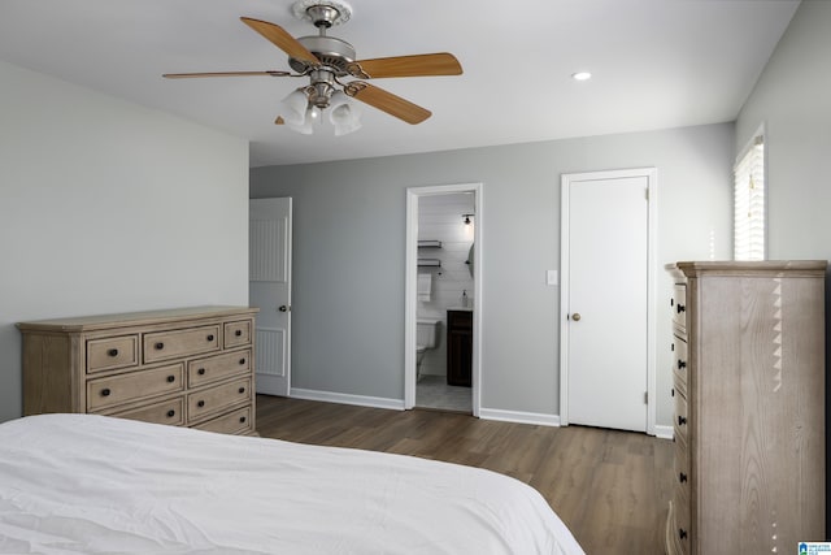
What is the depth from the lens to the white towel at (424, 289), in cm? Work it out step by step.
Opposite edges: (425, 273), (424, 302)
Actual size across the view: about 36.0 cm
Size in the image = sqrt((425 - 424)^2 + (302 - 273)^2) = 29 px
Focal length: about 510 px
Depth = focal length * actual size / size in the image = 510 * 36.0 / 29 = 633.1 cm
